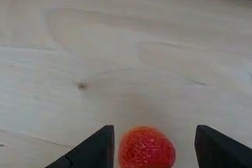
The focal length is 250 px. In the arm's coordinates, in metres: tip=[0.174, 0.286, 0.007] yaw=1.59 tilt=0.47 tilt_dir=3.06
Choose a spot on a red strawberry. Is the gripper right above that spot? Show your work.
Red strawberry: pixel (147, 153)
Spot straight below the gripper: (148, 136)
Gap right in the picture ~ -0.001 m
Gap up in the picture ~ -0.008 m
Picture right, in the arm's axes = (cos(yaw), sin(yaw)) = (cos(1.59), sin(1.59)) = (-0.019, 1.000)
Picture up, in the arm's axes = (-sin(yaw), cos(yaw)) = (-1.000, -0.019)
Move = gap right * picture right + gap up * picture up = -0.001 * (-0.019, 1.000) + (-0.008) * (-1.000, -0.019) = (0.008, -0.001) m
New position = tip + move = (0.174, 0.286) + (0.008, -0.001) = (0.182, 0.285) m
Length of the move = sqrt(0.008**2 + (-0.001)**2) = 0.008 m
Lined up (within 0.02 m)? 0.008 < 0.02, so yes
